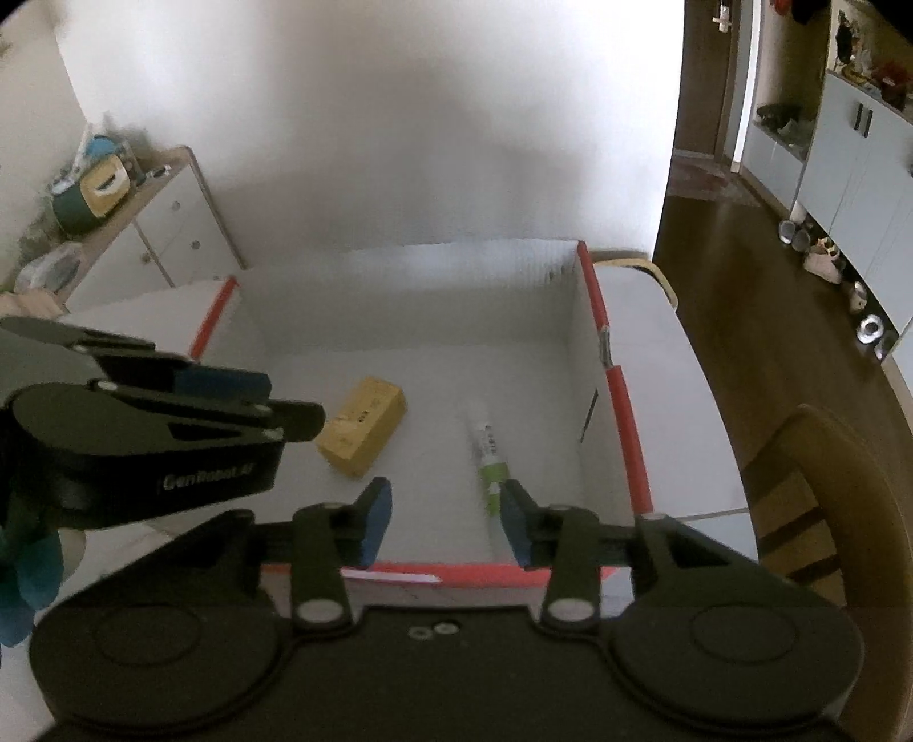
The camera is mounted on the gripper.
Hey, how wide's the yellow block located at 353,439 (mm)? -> My estimate is 41 millimeters.
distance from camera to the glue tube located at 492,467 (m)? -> Estimated at 0.284 meters.
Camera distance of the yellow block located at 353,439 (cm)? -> Maybe 29.4 centimeters.
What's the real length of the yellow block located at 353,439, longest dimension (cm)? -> 7.4 centimeters end to end.
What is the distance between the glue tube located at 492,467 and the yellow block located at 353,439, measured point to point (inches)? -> Roughly 3.9 inches.
